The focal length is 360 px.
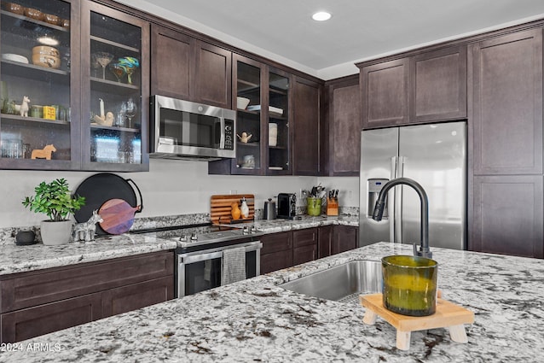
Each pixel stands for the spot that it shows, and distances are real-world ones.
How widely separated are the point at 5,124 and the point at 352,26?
2772mm

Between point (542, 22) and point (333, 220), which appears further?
point (333, 220)

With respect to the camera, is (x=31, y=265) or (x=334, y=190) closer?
(x=31, y=265)

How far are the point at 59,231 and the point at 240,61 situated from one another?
2.11 m

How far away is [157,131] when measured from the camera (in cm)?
267

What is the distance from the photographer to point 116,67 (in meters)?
2.57

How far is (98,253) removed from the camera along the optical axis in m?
2.04

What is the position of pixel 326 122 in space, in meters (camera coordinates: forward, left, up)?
(4.40, -0.66, 0.71)

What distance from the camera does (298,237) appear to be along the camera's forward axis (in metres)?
3.56

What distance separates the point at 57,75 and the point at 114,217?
1042 mm

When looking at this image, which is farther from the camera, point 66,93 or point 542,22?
point 542,22

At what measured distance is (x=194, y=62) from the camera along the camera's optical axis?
300cm

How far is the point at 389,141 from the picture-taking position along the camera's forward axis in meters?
3.49

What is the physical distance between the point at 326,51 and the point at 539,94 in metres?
2.01

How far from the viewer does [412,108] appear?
3426 mm

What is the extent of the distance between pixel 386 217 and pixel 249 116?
5.35 feet

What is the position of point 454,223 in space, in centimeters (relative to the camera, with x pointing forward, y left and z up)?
(308, -154, -35)

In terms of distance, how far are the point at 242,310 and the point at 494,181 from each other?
2.72m

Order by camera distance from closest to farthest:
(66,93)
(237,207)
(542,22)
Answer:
(66,93) < (542,22) < (237,207)

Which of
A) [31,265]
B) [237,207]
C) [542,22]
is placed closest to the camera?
[31,265]

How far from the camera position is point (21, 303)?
1772mm

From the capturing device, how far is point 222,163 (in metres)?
3.38

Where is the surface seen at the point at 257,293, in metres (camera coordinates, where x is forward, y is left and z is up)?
(1.22, 0.05, -0.37)
